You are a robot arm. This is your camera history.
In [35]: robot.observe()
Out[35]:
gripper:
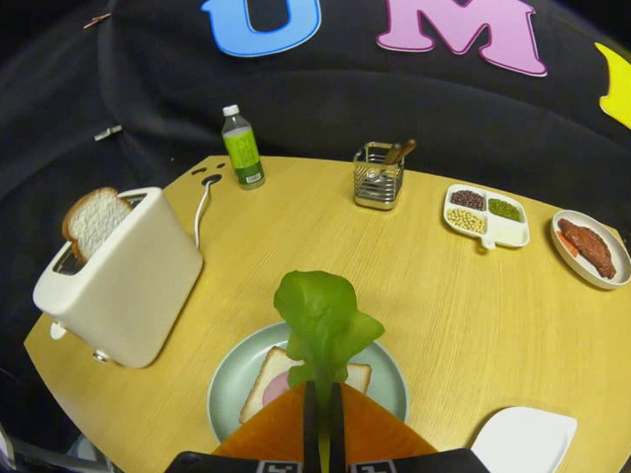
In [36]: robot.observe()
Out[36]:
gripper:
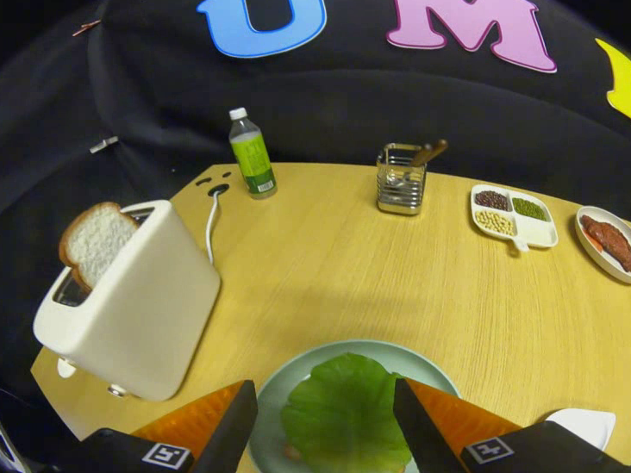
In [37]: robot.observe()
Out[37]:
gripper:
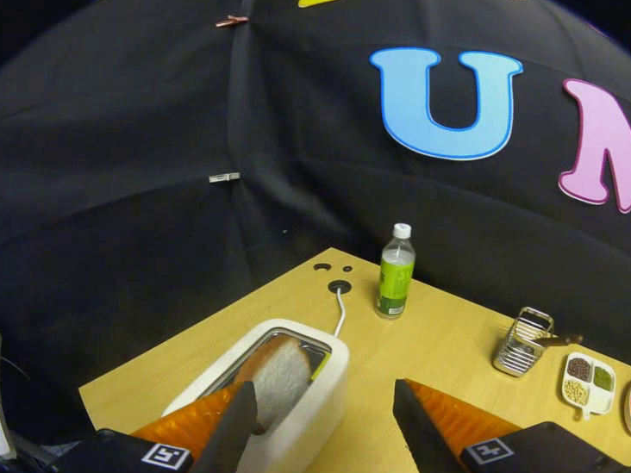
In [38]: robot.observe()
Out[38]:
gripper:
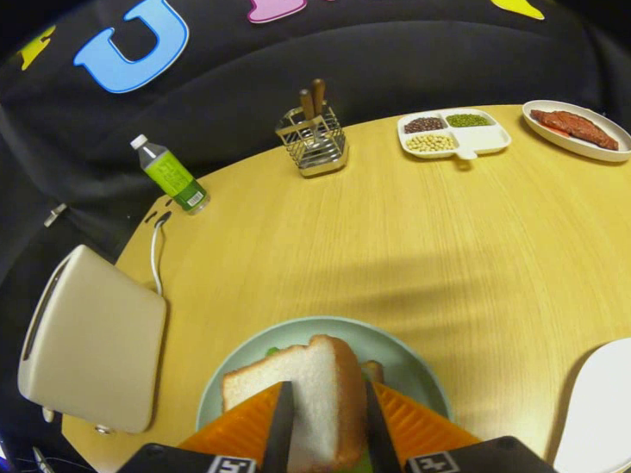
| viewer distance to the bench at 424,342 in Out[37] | 46.5 centimeters |
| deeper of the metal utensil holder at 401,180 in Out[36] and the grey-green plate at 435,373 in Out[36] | the metal utensil holder |
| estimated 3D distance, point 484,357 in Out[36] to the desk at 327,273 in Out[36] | 23.5 centimeters |
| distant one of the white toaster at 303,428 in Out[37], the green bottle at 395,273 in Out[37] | the green bottle |
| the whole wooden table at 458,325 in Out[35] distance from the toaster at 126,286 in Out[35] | 38.8 centimeters |
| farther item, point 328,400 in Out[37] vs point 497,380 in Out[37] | point 497,380 in Out[37] |
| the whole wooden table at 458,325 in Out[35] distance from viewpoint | 29.3 centimeters |
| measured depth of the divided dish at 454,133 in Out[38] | 34.7 centimeters |
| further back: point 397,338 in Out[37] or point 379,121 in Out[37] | point 379,121 in Out[37] |
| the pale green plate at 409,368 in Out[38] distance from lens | 15.7 centimeters |
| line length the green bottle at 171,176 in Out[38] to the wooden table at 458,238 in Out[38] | 48.2 centimeters |
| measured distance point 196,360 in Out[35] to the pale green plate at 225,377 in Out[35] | 7.2 centimeters |
